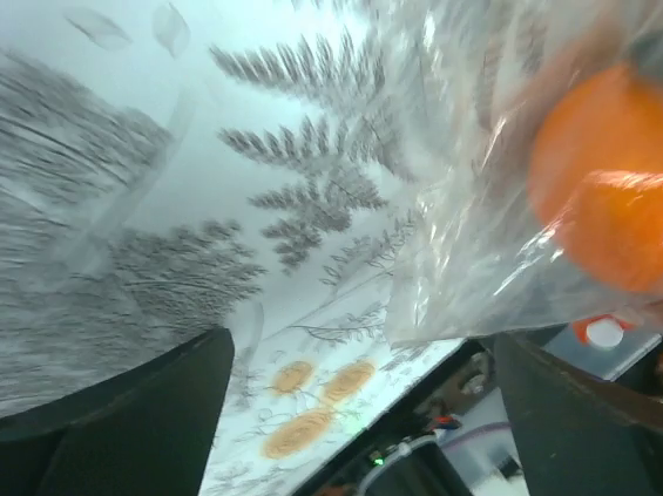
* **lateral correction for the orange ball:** Right: 0.076 m.
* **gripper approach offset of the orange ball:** 0.024 m.
